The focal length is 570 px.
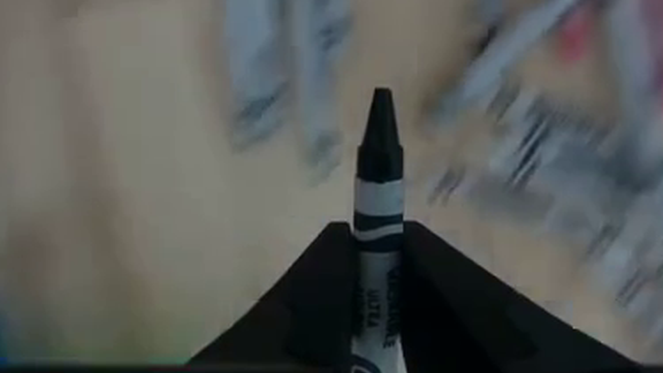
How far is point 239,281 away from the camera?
0.730ft

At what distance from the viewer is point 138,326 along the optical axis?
0.23 metres

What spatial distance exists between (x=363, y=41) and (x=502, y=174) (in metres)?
0.07

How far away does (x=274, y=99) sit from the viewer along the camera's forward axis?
0.20 metres

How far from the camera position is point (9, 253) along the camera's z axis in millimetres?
221

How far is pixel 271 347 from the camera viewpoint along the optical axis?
0.06 m

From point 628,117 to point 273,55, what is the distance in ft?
0.41

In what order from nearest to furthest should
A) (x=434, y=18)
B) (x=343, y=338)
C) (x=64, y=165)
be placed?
(x=343, y=338) < (x=434, y=18) < (x=64, y=165)

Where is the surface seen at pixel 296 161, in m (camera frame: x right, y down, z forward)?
(-0.013, -0.009, 0.206)

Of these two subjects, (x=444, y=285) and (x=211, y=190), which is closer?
(x=444, y=285)

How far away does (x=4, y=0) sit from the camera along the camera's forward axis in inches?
7.48

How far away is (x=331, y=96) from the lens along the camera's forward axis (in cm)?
19.8

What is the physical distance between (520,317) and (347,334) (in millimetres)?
22

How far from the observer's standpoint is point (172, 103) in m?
0.20

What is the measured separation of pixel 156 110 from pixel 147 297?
0.245ft

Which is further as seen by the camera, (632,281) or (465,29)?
(632,281)

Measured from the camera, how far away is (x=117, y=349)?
234 mm

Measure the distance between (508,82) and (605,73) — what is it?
0.03m

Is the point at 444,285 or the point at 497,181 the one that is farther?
the point at 497,181

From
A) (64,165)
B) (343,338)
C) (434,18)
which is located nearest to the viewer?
(343,338)

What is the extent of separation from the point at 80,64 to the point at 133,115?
0.03 meters

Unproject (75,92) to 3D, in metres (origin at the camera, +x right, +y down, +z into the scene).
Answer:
(-0.091, -0.033, 0.200)

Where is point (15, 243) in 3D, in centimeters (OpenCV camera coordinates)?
(-12.2, 2.2, 22.0)
